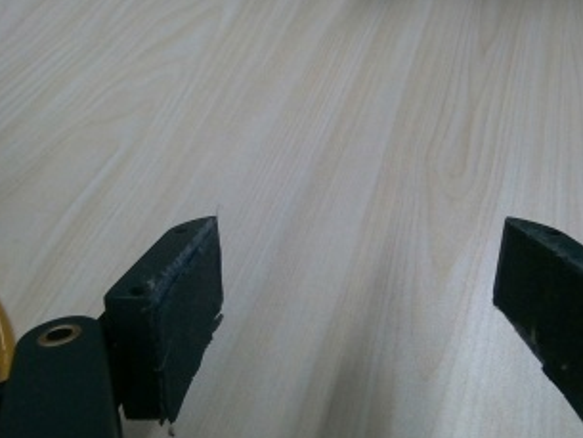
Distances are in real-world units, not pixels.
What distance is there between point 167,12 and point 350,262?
20.8 cm

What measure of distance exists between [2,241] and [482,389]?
197 mm

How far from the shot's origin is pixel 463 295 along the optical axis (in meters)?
0.159

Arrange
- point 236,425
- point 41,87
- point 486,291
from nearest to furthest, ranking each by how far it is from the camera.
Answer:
1. point 236,425
2. point 486,291
3. point 41,87

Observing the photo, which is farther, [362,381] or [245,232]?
[245,232]

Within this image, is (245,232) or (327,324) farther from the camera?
(245,232)

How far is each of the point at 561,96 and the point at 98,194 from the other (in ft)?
0.804

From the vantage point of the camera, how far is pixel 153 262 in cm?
7.8

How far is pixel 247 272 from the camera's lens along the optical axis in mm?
169

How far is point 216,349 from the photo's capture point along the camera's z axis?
6.01 inches

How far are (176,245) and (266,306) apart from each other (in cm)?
8.2

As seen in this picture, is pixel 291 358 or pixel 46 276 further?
pixel 46 276

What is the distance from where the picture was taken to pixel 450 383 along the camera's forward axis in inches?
5.60

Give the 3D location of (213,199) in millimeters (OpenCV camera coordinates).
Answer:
(-35, -8, 189)

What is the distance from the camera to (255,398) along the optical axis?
0.143 meters

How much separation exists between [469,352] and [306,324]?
0.061 meters

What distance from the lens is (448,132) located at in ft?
0.678

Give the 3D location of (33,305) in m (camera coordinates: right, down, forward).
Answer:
(-0.098, 0.033, 0.165)

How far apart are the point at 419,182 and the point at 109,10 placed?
22.6 cm

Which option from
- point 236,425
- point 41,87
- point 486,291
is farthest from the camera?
point 41,87

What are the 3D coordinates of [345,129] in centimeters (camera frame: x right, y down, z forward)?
(2.8, -4.6, 21.0)

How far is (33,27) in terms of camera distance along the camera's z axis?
10.37 inches

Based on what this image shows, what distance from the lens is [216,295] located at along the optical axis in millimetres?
97
